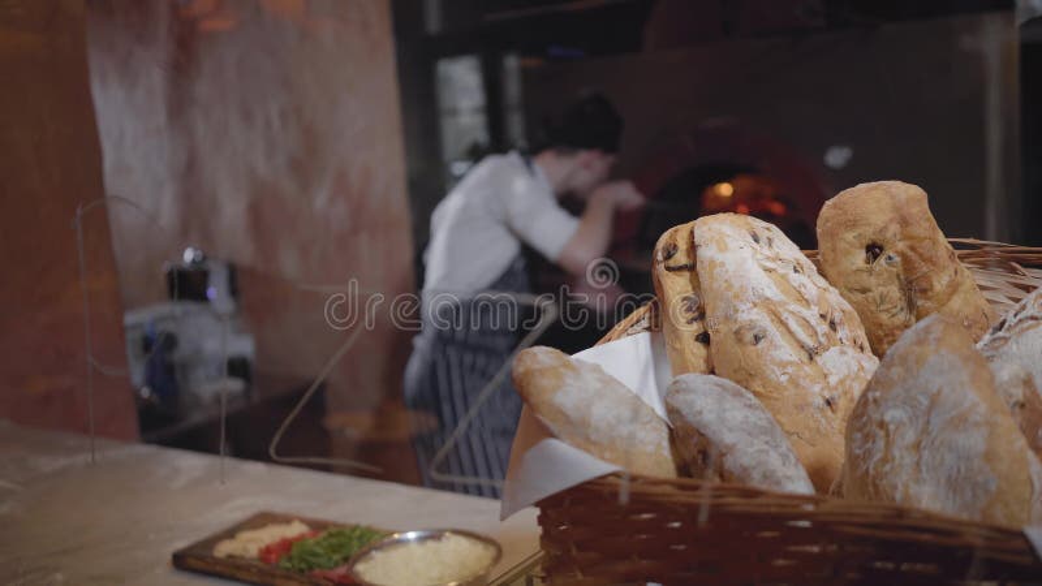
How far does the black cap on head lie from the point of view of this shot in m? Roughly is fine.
The camera is 3.4 meters from the black cap on head.
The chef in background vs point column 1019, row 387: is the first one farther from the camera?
Yes.
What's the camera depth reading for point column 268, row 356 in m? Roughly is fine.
The camera is 3.5 meters from point column 268, row 356.
